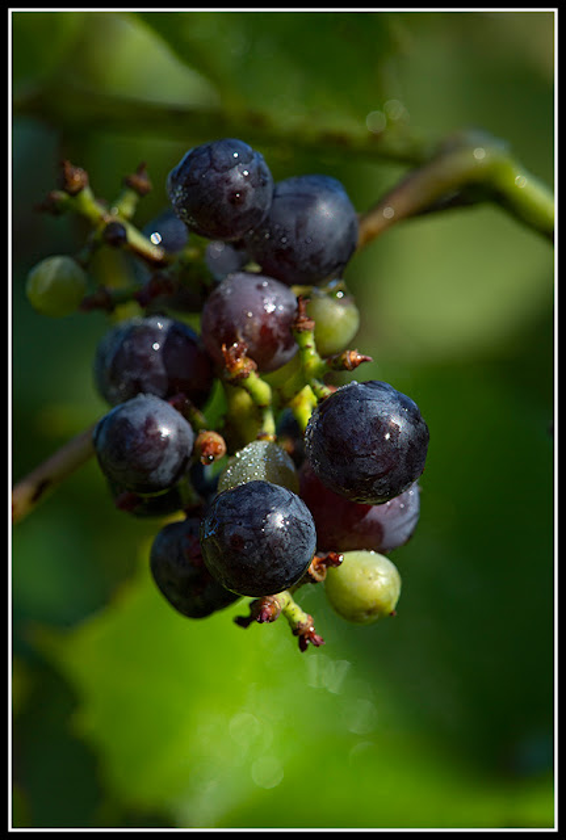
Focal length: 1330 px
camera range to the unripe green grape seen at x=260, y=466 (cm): 16.2
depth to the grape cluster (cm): 17.7
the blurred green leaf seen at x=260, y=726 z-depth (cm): 23.0
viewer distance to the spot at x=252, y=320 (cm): 17.0
